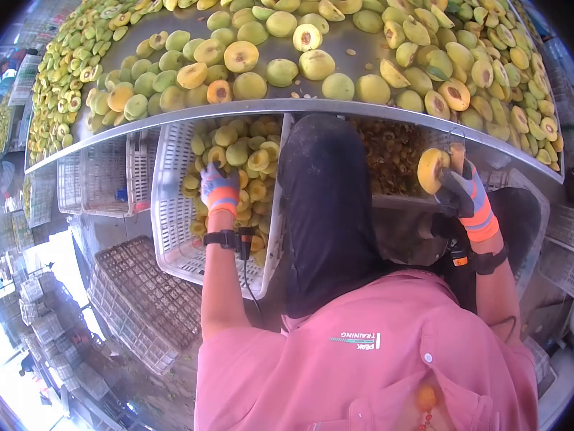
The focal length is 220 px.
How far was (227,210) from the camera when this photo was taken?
1.410 feet

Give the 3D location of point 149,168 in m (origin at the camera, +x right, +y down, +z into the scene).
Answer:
(-0.504, -0.180, 0.689)

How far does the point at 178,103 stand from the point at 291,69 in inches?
9.16

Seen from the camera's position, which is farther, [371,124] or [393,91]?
[371,124]

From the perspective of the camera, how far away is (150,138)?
67.7 cm

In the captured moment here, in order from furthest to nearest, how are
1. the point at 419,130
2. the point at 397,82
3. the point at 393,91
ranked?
the point at 419,130, the point at 393,91, the point at 397,82

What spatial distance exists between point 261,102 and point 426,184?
265 millimetres

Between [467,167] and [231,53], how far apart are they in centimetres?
42.9

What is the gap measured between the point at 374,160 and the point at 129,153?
825mm

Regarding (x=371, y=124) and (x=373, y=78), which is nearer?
(x=373, y=78)

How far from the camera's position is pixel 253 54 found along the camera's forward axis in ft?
1.030

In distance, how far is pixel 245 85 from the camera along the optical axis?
0.332m

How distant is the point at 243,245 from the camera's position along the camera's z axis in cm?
45.1

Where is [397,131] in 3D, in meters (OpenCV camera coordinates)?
(0.387, -0.299, 0.664)

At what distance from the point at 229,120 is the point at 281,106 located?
384 mm

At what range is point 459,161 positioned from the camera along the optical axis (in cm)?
22.5

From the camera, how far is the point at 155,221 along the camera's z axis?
0.567m

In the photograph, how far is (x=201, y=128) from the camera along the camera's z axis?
2.088ft

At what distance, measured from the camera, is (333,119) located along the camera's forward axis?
0.274 metres

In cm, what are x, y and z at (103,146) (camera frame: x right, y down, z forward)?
(-84.5, -34.0, 71.9)

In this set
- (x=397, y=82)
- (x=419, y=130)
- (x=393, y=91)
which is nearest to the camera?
(x=397, y=82)

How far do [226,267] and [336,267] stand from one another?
0.646ft
